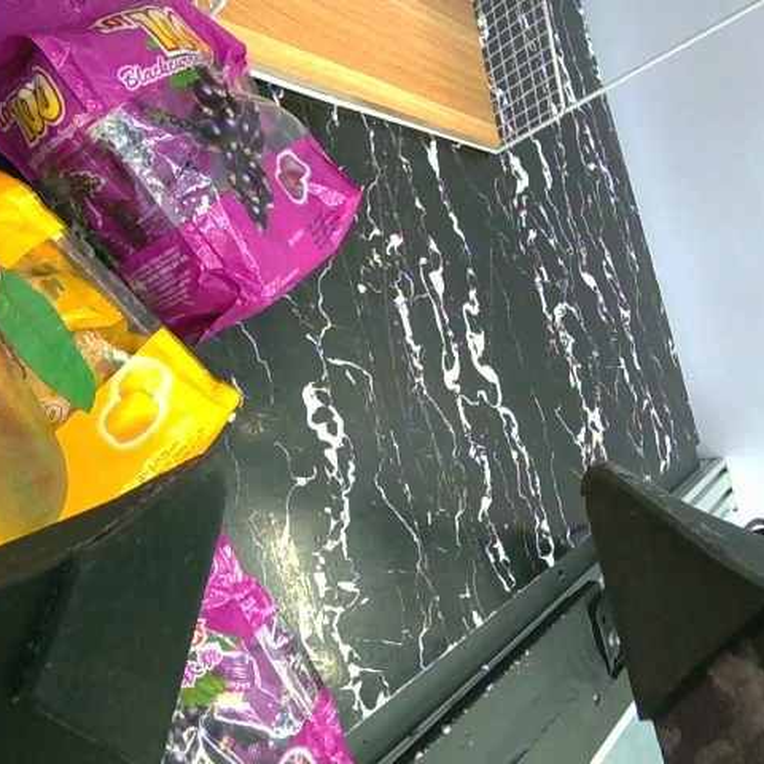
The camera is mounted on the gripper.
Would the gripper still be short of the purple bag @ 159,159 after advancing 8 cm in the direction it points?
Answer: Yes
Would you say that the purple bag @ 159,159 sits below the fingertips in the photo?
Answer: No.
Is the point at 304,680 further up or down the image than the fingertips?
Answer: The point at 304,680 is further down in the image.
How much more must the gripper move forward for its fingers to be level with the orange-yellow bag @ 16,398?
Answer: The orange-yellow bag @ 16,398: 0.054 m.
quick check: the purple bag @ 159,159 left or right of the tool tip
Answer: The purple bag @ 159,159? left.
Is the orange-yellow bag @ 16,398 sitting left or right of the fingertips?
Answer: Looks like left.
